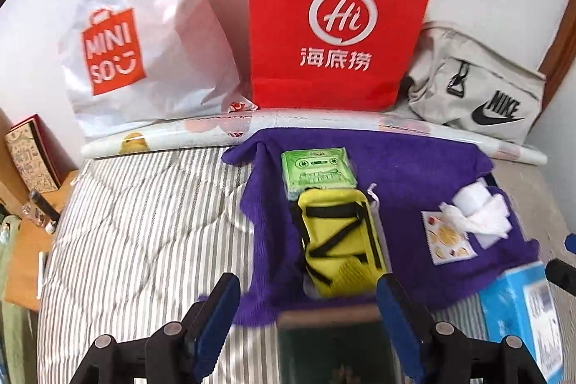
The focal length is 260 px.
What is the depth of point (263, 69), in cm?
30.4
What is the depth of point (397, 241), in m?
0.260
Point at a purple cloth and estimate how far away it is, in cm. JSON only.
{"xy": [396, 180], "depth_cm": 30.6}
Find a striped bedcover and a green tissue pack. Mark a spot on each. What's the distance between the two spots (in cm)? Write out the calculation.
Striped bedcover: at (145, 214), depth: about 24.8 cm
Green tissue pack: at (318, 170), depth: about 26.1 cm
Offset in the image plane: about 19.9 cm
Depth offset = 26.1 - 24.8 = 1.3 cm
Straight-line distance = sqrt(offset in the image plane^2 + depth offset^2) = sqrt(19.9^2 + 1.3^2) = 19.9 cm
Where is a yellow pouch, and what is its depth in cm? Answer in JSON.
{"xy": [339, 243], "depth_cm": 22.3}
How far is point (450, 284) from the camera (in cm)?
23.0
